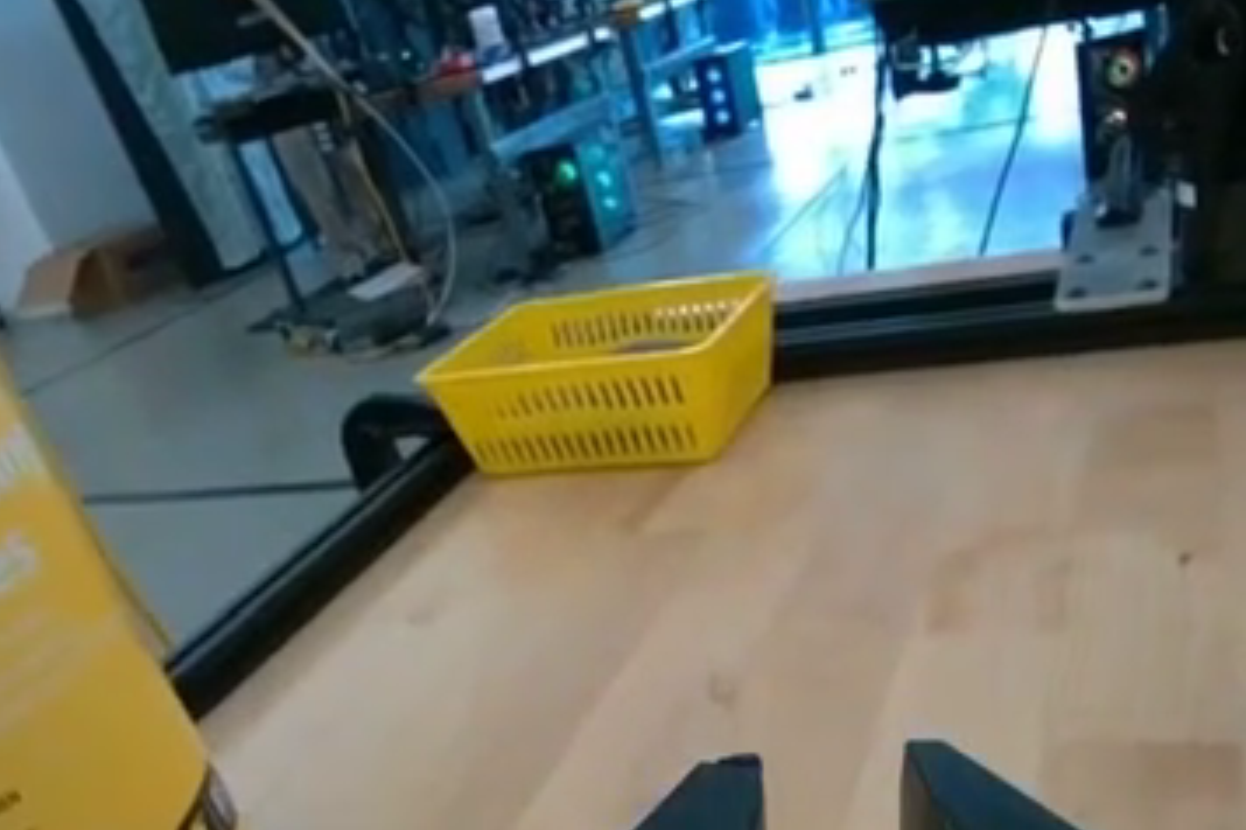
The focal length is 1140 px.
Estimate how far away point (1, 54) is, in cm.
468.6
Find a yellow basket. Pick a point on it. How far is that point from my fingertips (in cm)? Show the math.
Where the fingertips would meet: pixel (821, 783), depth ≈ 11.0 cm
Yellow basket: pixel (617, 376), depth ≈ 49.5 cm
Ahead = object depth − fingertip depth = 49.5 − 11.0 = 38.5 cm
Right of the fingertips ≈ -5.3 cm
Down from the fingertips ≈ -11.0 cm
Distance = √(ahead² + right² + down²) = √(38.5² + (-5.3)² + (-11.0)²) = 40.4 cm
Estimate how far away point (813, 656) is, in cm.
35.6
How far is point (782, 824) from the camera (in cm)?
29.2
